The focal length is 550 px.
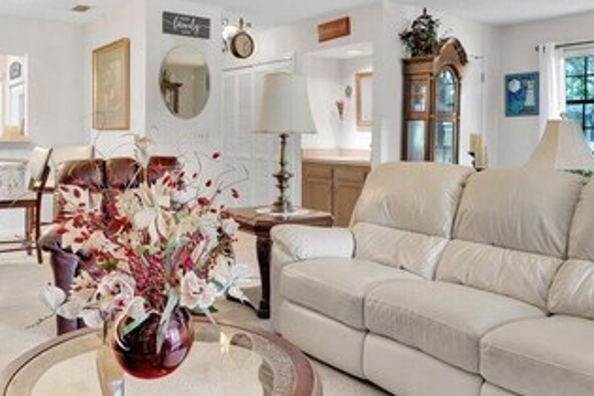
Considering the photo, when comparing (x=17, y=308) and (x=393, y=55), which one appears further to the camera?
(x=393, y=55)

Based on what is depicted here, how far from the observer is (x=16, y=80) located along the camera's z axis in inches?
280

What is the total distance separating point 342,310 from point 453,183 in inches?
36.7

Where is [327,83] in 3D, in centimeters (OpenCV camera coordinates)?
(34, -138, 654)

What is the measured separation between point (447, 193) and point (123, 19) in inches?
146

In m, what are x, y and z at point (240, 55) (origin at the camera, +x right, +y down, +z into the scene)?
(-0.65, -1.62, 6.04)

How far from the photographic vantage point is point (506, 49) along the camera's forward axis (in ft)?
20.8

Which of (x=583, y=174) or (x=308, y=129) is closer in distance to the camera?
(x=583, y=174)

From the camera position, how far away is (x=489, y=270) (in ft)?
8.55

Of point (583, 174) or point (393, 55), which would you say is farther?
point (393, 55)

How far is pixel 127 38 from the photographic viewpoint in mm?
5010

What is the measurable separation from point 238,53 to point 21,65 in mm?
2591

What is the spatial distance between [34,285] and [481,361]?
10.2ft

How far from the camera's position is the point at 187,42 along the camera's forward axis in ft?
16.7

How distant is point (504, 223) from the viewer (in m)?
2.67

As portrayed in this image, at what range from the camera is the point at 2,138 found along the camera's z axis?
5538 millimetres

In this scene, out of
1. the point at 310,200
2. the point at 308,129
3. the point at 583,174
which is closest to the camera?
the point at 583,174

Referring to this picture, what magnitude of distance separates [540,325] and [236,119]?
5047 mm

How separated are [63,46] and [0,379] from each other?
5.28m

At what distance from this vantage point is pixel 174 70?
5012 mm

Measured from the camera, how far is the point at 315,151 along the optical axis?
668 cm

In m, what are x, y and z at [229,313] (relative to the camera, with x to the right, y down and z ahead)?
(-0.42, 0.68, 3.39)

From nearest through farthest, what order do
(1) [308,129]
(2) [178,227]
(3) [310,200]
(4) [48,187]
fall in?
(2) [178,227] → (1) [308,129] → (4) [48,187] → (3) [310,200]
